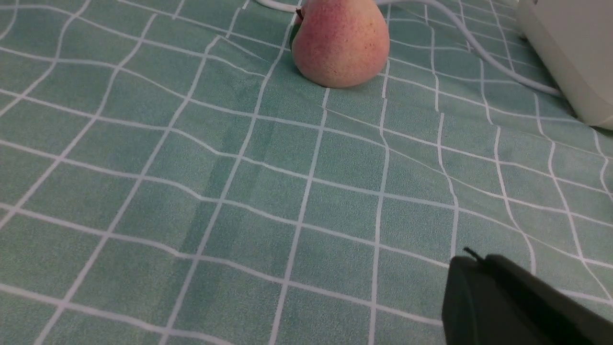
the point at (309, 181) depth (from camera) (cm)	27.0
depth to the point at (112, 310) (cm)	19.3
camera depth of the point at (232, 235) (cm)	23.3
